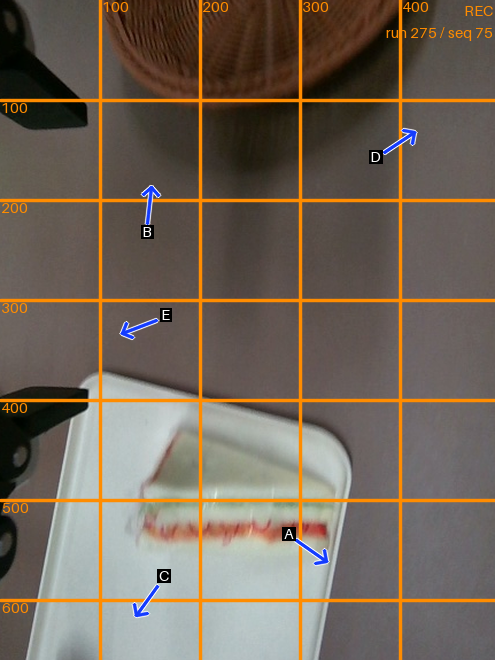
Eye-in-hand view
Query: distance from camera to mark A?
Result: 13.5 inches
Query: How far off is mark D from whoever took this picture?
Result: 13.5 inches
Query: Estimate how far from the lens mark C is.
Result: 15.6 inches
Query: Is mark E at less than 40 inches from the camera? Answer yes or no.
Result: yes
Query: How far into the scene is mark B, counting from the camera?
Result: 16.7 inches
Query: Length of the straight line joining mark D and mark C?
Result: 18.5 inches
